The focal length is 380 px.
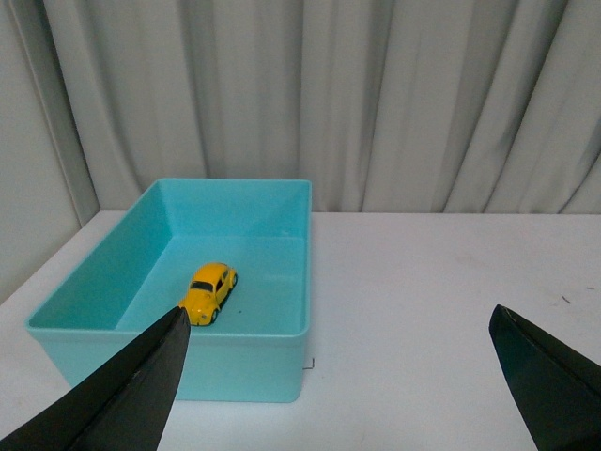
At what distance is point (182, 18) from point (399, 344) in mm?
489

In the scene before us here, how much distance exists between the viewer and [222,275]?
45.0cm

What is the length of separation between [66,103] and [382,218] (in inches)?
21.44

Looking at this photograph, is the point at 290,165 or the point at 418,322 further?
the point at 290,165

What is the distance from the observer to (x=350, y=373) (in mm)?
394

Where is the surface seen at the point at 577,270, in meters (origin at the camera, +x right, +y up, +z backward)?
(0.417, -0.059, -0.559)

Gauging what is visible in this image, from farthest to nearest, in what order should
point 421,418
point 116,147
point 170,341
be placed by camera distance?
point 116,147, point 421,418, point 170,341

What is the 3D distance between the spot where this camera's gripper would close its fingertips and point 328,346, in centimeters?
34.1

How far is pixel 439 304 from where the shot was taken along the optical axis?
0.489 metres

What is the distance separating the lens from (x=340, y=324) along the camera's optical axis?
45.4 cm

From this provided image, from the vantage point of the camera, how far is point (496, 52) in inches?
19.88

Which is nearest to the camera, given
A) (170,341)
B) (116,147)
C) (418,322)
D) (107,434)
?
(107,434)

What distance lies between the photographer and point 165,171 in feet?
1.913

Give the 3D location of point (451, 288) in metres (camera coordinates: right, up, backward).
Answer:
(0.210, -0.080, -0.519)

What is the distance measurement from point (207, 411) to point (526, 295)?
0.432m

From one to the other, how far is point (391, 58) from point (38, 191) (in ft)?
1.758

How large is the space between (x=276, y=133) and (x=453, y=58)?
0.260 metres

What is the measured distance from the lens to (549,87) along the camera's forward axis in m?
0.511

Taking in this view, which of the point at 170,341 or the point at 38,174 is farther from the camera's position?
the point at 38,174

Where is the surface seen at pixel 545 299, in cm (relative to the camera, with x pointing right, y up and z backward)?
(33.0, -9.2, -50.0)

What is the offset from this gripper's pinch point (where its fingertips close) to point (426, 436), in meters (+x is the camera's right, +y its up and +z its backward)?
(0.106, -0.164, -0.234)

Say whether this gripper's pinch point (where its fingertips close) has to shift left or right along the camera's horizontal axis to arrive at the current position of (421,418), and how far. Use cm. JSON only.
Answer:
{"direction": "right", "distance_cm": 10.5}

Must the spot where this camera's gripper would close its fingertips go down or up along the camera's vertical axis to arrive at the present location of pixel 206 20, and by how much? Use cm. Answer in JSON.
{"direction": "up", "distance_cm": 29.2}

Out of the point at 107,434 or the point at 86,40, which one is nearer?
the point at 107,434

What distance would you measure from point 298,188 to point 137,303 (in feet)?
0.892

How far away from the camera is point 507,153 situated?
58.3 cm

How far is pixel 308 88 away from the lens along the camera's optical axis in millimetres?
511
